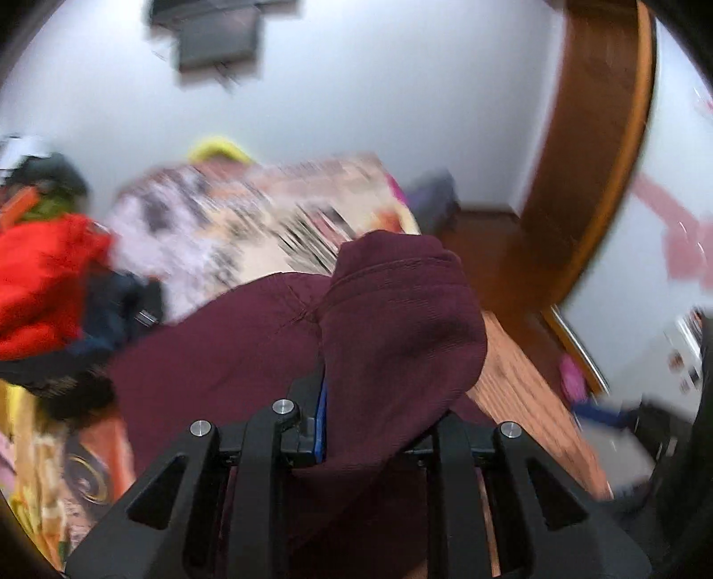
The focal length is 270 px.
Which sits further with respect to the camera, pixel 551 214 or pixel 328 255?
pixel 551 214

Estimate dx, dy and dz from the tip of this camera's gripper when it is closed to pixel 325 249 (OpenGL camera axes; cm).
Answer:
(-5.9, 10.9, -38.1)

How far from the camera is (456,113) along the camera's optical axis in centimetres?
131.3

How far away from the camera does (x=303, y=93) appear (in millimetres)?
1062

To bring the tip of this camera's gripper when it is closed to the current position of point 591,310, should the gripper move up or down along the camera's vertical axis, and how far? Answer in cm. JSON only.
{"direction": "down", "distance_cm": 6.1}

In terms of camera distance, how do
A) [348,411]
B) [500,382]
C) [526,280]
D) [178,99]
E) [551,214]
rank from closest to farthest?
[348,411] < [500,382] < [178,99] < [526,280] < [551,214]

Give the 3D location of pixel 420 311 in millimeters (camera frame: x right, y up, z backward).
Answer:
(20, -7, -85)

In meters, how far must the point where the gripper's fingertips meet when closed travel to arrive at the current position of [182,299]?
0.324

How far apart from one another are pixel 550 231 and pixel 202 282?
2.109 metres

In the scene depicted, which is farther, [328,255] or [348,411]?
[328,255]

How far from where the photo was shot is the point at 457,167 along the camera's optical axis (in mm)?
1591

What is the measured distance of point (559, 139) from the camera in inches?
51.71

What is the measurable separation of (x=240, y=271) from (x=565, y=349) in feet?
4.342

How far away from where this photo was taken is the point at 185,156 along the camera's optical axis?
107.7 cm

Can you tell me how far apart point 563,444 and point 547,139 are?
2.103 m

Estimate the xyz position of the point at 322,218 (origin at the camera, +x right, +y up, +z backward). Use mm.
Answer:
(-80, 161, -609)

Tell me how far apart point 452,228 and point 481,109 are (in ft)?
2.712

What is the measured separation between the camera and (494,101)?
1.281 m

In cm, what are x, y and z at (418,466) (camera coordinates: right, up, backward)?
(1.7, -4.9, -6.3)

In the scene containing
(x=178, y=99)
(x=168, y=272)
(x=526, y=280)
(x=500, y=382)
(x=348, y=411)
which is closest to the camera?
(x=348, y=411)

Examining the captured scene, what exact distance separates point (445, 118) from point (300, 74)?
85.9 cm

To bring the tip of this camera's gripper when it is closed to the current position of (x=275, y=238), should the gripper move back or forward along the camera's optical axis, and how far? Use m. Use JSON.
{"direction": "forward", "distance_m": 0.333}

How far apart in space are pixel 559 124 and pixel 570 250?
91.3 cm

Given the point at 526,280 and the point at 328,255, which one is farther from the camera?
the point at 526,280

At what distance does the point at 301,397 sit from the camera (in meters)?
0.081

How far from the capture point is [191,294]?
33.1 centimetres

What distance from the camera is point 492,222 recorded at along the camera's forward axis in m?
1.855
